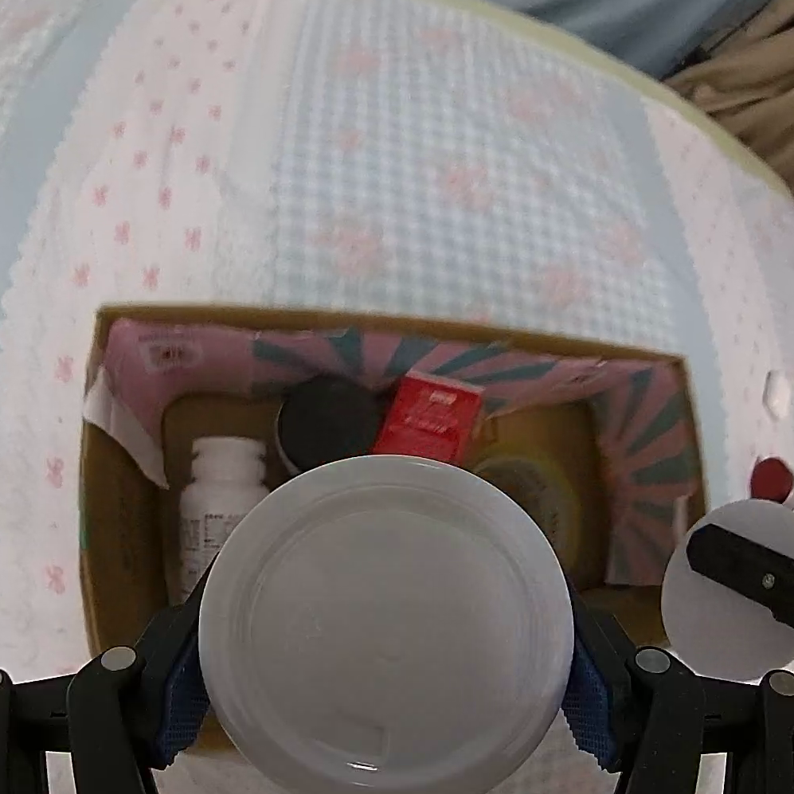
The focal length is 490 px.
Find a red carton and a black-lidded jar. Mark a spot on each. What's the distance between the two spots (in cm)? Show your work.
Red carton: at (427, 417), depth ≈ 22.1 cm
Black-lidded jar: at (328, 424), depth ≈ 22.0 cm
Difference in the image plane ≈ 4.4 cm
Depth difference = 22.1 − 22.0 = 0.1 cm
Distance = √(difference in the image plane² + depth difference²) = √(4.4² + 0.1²) = 4.4 cm
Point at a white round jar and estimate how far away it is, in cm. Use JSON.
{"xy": [387, 636], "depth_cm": 8.3}
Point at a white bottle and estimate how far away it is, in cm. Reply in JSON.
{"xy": [219, 498], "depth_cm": 19.6}
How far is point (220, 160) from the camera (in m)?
0.26
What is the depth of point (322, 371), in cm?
21.8
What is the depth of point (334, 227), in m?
0.28
